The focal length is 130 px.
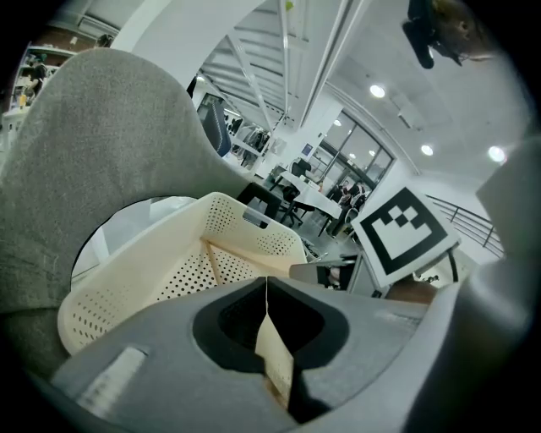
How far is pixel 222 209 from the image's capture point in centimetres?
31.8

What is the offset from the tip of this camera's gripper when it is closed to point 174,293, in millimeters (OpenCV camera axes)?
(-184, 97, 75)

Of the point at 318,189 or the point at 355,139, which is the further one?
the point at 355,139

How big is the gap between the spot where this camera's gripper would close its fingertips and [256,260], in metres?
0.26

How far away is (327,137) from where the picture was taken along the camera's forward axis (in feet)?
15.01

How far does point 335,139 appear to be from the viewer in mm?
4565

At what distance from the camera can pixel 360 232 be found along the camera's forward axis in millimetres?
95

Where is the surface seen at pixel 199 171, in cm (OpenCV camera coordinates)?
(-17.1, -10.8, 28.8)

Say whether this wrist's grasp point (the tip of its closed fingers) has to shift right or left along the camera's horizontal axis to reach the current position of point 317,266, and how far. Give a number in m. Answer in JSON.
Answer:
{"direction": "right", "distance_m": 0.050}

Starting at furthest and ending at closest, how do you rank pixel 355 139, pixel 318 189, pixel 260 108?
pixel 355 139
pixel 318 189
pixel 260 108

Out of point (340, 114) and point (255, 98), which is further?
point (340, 114)

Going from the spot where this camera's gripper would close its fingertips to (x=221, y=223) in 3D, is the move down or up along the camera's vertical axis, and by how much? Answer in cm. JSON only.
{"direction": "up", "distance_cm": 2.9}

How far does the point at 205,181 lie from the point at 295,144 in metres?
5.27

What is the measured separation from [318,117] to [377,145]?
3119mm

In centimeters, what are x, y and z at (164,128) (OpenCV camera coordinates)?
(-20.2, -16.7, 17.9)

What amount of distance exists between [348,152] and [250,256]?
628.6cm

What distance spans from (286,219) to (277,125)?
1.67 m

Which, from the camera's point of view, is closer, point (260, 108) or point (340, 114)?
point (260, 108)

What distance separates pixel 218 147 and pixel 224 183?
0.18 m

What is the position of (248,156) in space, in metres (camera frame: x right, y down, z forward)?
(-0.471, -1.356, 2.827)

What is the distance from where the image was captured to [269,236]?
341 mm

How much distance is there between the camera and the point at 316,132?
4395mm

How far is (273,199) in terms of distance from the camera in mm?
387

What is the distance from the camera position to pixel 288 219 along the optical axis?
2338mm

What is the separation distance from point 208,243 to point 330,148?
19.613 feet

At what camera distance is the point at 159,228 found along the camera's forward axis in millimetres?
146

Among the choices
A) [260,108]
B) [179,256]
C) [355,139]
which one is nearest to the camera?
[179,256]
